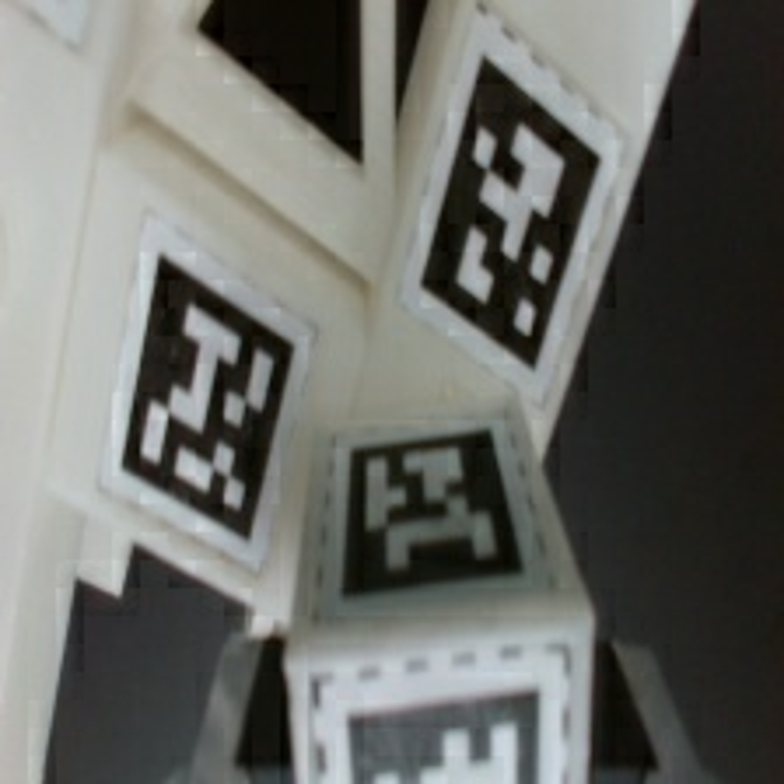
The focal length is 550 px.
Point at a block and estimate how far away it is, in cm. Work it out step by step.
Location: (446, 621)
Opposite edges: (302, 593), (582, 593)
Apparent size = 582 - 302 = 280 px
Physical size: about 3.1 cm
Depth = focal length * physical size / apparent size = 550 * 3.1 / 280 = 6.1 cm
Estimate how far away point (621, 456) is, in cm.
16.1
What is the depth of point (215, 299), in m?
0.08
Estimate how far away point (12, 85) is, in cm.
7.2
